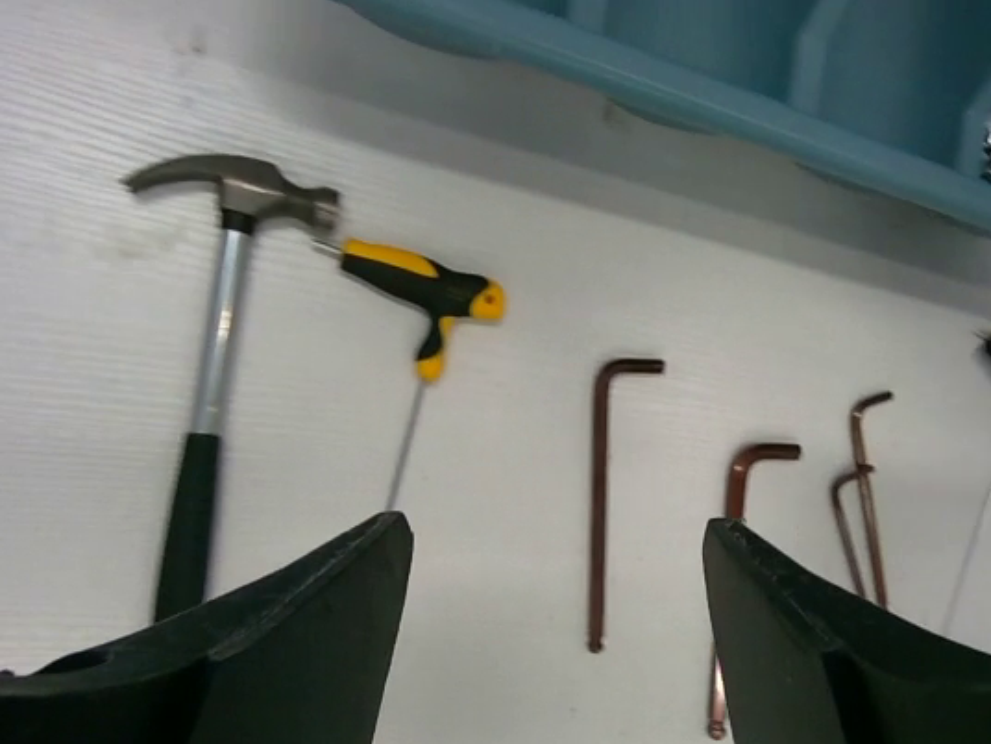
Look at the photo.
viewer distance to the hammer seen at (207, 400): 30.3 cm
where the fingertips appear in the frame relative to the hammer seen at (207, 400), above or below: Below
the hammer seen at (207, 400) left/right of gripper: Left
